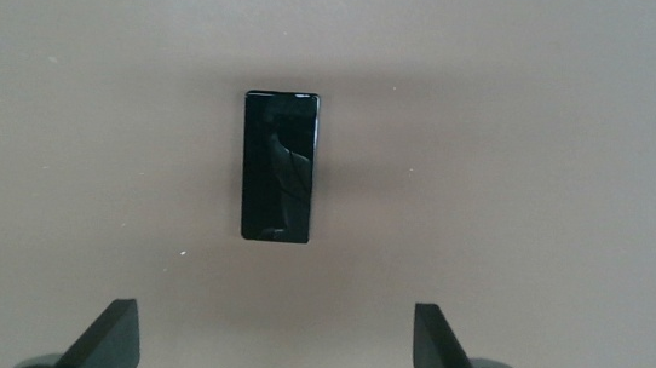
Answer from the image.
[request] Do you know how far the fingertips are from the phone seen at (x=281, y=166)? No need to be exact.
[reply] The phone seen at (x=281, y=166) is 0.31 metres away.
